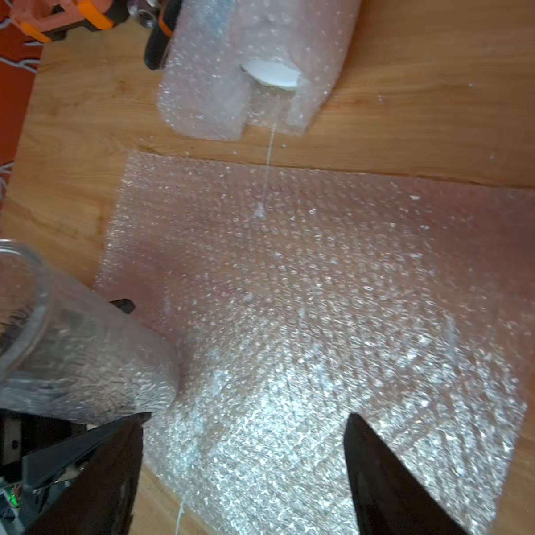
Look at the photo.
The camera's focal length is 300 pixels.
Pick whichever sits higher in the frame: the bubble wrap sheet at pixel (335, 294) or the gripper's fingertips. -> The bubble wrap sheet at pixel (335, 294) is higher in the frame.
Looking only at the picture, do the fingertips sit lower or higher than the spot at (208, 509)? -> In the picture, the fingertips appear higher than the spot at (208, 509).
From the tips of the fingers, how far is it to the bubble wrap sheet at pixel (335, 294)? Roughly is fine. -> My estimate: 16 cm.
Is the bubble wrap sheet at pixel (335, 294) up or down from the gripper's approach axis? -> Shift down.
